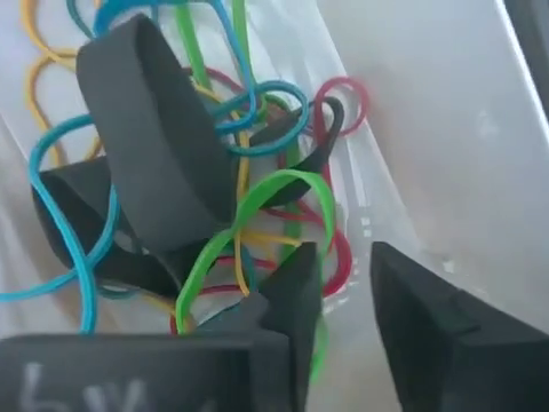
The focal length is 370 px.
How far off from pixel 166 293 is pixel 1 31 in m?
0.11

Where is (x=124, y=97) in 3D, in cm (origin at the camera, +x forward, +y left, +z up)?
(9.7, 3.8, 2.8)

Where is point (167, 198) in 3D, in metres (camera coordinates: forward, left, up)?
(0.103, 0.029, 0.002)

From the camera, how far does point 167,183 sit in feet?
0.33

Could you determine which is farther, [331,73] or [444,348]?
[331,73]

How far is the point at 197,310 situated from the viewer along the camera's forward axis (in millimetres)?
149

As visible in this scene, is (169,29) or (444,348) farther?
(169,29)

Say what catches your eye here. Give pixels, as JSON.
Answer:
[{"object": "bin", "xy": [476, 149]}, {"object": "green rubber band", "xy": [270, 218]}]

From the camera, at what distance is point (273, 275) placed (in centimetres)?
8.2

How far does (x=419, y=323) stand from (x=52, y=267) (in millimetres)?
135

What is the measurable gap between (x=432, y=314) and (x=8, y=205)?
0.495ft

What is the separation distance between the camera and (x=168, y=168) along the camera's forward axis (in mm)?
100

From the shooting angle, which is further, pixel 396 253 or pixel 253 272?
pixel 253 272

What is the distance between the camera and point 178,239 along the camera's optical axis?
4.26 inches

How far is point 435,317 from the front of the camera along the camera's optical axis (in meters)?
0.06

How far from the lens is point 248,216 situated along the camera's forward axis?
0.457 feet

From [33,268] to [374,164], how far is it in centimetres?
13.9

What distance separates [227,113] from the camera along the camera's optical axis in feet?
0.46
